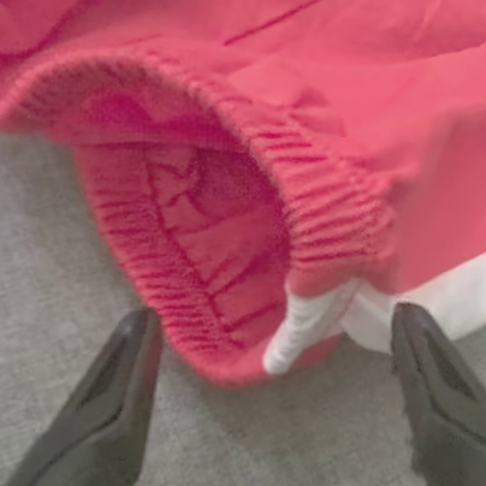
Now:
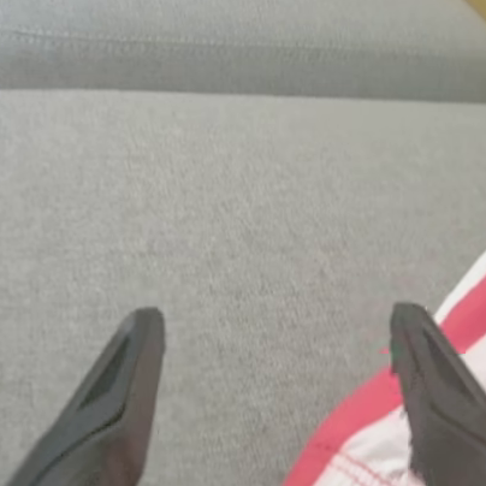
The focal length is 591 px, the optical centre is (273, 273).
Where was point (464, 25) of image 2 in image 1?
out of view
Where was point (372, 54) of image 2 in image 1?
out of view
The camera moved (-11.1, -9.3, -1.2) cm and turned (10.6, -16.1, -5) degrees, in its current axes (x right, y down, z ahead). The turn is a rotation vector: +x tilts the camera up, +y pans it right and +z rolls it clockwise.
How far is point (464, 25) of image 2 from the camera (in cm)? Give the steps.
In image 1: out of view, so can't triangulate
Estimated depth ≈ 60.7 cm
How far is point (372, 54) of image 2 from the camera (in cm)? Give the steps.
In image 1: out of view, so can't triangulate
Estimated depth ≈ 53.4 cm
